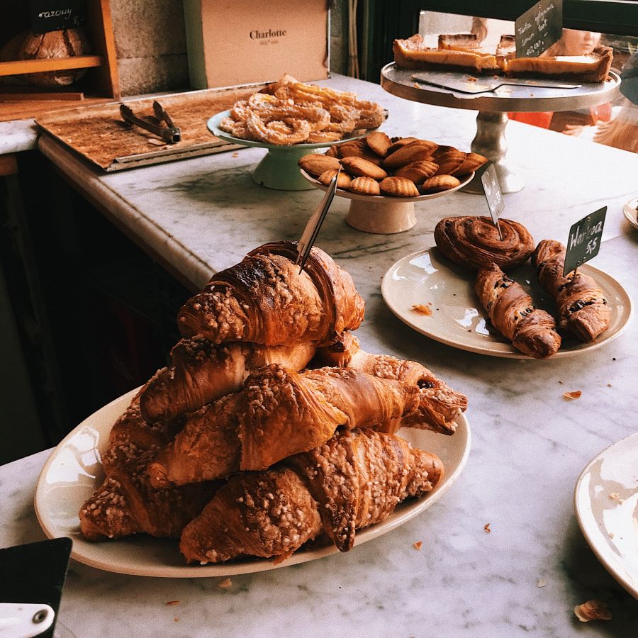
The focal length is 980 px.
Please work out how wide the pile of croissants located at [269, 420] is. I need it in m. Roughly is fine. 0.26 m
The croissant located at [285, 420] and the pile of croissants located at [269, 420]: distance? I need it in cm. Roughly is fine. 1 cm
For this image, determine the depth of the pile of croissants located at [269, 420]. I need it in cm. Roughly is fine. 64 cm
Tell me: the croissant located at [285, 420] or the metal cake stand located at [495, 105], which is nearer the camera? the croissant
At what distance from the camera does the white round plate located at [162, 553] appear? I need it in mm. 669 mm
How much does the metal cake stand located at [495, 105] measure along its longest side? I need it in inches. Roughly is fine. 12 in
